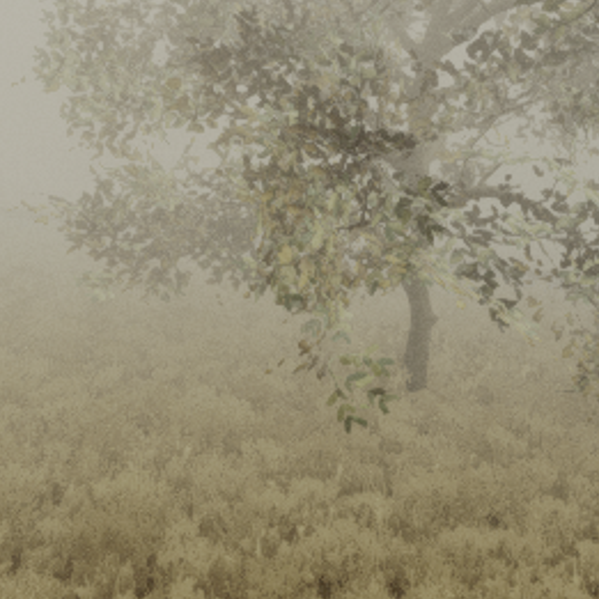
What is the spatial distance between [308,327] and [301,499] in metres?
2.21

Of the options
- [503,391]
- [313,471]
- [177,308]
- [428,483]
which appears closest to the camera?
[428,483]

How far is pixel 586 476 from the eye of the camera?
9.63m

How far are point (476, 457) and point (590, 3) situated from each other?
607 cm

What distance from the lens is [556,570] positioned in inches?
281

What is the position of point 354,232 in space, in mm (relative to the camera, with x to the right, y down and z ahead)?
(583, -704, 7399)

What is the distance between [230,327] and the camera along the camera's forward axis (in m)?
15.7

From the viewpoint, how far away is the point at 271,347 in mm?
14769

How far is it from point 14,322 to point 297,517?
8.85m

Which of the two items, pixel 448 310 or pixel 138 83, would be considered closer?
pixel 138 83

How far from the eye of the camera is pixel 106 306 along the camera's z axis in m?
17.4

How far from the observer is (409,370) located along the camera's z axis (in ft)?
42.0

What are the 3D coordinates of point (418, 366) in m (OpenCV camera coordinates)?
(2.09, 1.04, 12.74)

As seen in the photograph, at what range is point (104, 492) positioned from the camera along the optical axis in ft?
25.1

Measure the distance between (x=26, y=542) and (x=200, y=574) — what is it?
5.26 ft

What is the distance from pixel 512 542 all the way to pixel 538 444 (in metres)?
3.23

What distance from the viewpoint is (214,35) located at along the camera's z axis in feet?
40.9

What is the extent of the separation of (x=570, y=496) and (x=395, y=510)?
2.11 m

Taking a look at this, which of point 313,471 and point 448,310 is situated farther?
point 448,310

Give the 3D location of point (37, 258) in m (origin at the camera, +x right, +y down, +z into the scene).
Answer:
(-8.07, -1.57, 24.74)

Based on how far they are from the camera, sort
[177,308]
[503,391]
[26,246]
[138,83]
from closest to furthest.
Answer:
[138,83], [503,391], [177,308], [26,246]

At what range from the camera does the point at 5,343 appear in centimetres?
1331

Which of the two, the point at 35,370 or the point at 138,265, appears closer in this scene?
the point at 35,370
